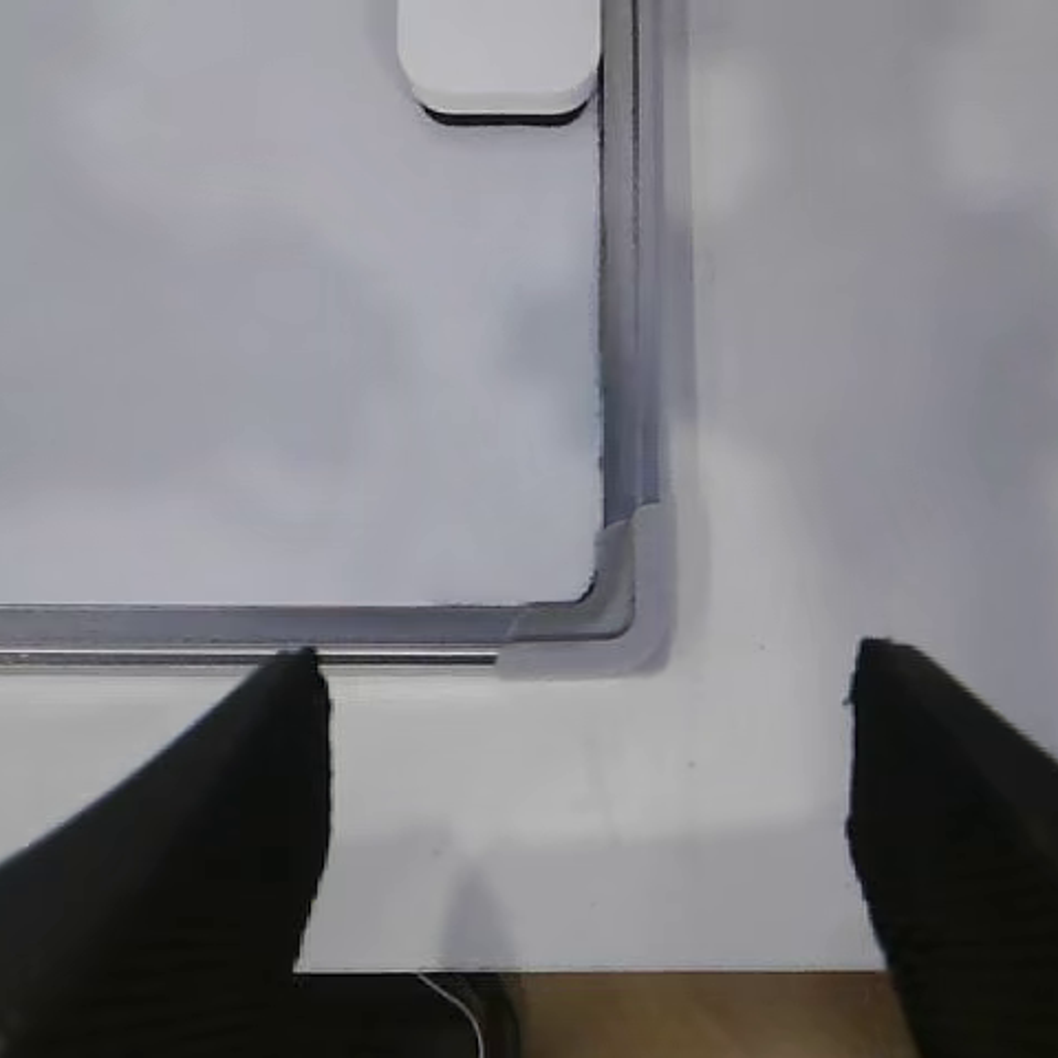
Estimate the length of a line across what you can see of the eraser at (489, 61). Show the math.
True size ≈ 6.0 cm
Edge pixels: (400, 61), (598, 61)
Size in pixels = 598 - 400 = 198 px
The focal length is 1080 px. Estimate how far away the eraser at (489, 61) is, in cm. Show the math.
Distance = focal length * true size / size in pixels = 1080 * 6.0 / 198 = 32.7 cm
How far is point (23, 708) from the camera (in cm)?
30.5
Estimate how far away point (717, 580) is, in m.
0.318
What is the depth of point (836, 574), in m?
0.319
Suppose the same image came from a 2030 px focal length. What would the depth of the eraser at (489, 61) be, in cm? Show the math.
Distance = focal length * true size / size in pixels = 2030 * 6.0 / 198 = 61.5 cm
